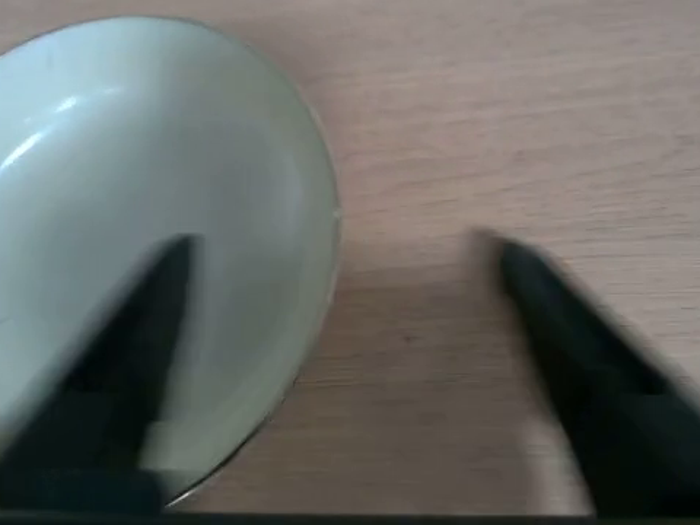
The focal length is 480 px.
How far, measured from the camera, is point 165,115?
13.4 centimetres

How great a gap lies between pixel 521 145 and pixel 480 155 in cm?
1.0

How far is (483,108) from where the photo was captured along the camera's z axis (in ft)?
0.424

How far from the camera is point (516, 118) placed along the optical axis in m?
0.128

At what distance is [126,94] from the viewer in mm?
135

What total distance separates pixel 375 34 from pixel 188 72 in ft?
0.180

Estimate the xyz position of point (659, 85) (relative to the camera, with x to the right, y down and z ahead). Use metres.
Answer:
(0.078, -0.045, 0.127)

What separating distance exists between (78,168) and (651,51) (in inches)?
6.38

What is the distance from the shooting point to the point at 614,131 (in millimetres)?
125

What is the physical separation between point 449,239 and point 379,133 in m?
0.034

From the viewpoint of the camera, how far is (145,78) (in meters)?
0.133

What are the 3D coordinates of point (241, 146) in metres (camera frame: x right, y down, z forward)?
(-0.030, -0.032, 0.129)

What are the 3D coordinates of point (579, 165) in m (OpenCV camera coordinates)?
(0.057, -0.024, 0.125)

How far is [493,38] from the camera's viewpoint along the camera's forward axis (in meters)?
0.136

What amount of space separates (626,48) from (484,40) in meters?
0.036

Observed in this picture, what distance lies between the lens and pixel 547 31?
0.445ft

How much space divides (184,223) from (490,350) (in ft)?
0.285

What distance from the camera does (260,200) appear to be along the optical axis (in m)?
0.126
